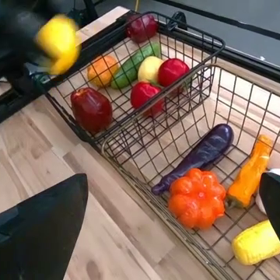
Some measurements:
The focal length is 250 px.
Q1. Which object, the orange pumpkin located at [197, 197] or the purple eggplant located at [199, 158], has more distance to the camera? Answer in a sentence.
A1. For the orange pumpkin located at [197, 197] versus the purple eggplant located at [199, 158], the deeper object is the purple eggplant.

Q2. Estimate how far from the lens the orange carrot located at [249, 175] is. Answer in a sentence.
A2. The orange carrot located at [249, 175] sits 14.0in from the camera.

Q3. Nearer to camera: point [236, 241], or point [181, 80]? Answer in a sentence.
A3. Looking at point [236, 241] and point [181, 80], what sits nearer the lens is point [236, 241].

